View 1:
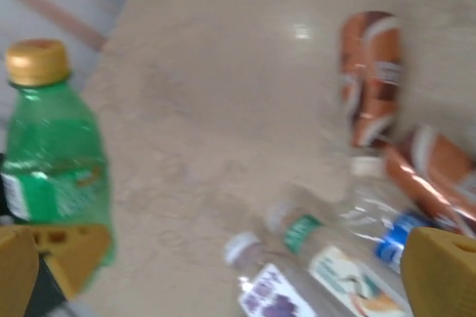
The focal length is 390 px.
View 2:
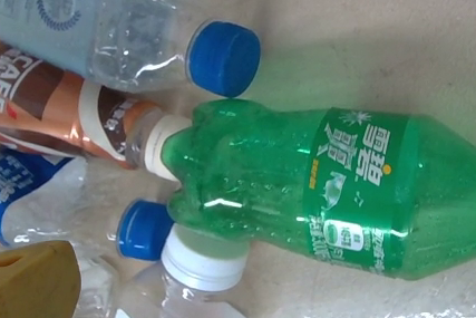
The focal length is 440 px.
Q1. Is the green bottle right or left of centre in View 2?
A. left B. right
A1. B

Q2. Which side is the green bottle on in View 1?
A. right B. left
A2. B

